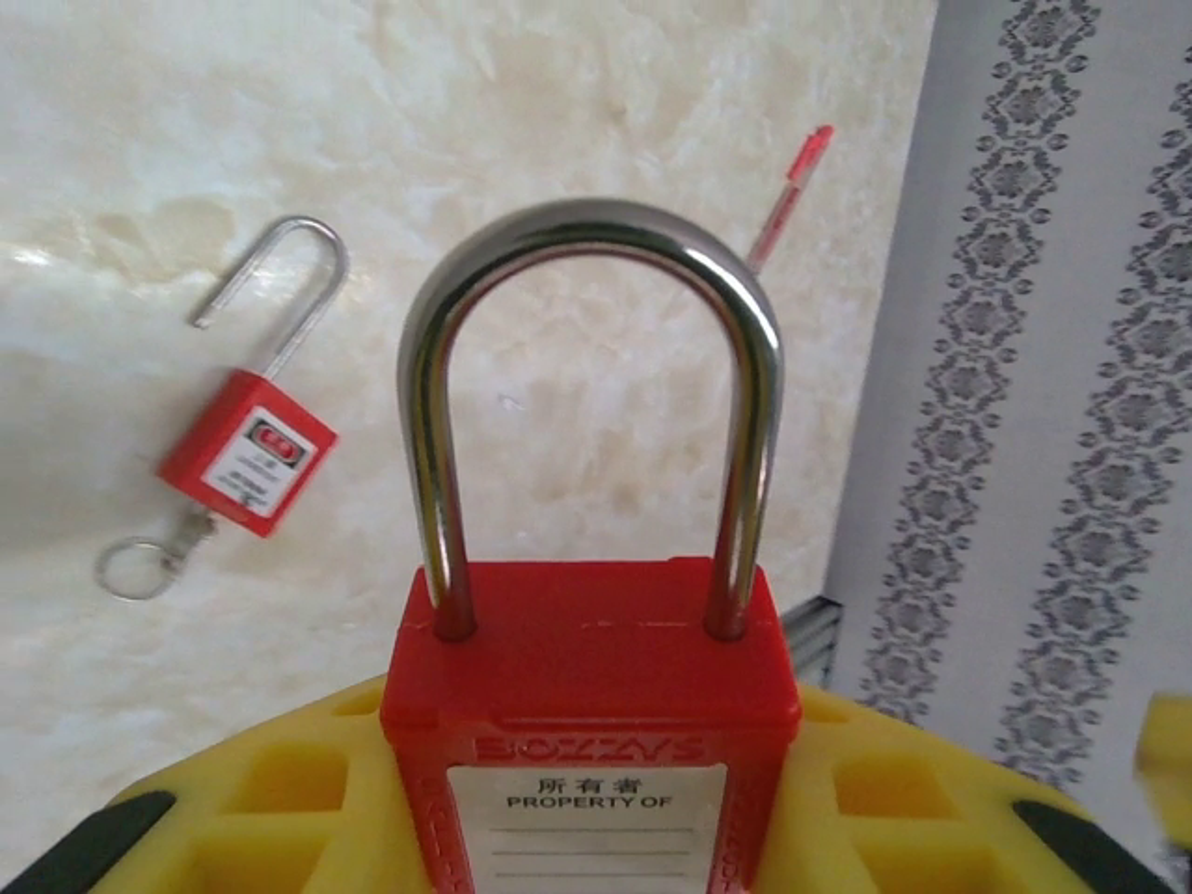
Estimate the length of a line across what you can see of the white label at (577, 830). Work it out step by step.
True size ~ 2.6 cm
Edges: (463, 831), (716, 829)
Size in the image = sqrt((716 - 463)**2 + (831 - 829)**2) = 253 px
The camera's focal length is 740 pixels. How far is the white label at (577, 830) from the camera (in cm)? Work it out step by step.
Depth = focal length * true size / size in the image = 740 * 2.6 / 253 = 7.6 cm
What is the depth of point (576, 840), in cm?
7.5
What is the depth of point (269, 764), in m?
0.068
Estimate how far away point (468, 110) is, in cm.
29.8
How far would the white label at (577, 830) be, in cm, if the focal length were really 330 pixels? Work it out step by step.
Depth = focal length * true size / size in the image = 330 * 2.6 / 253 = 3.4 cm
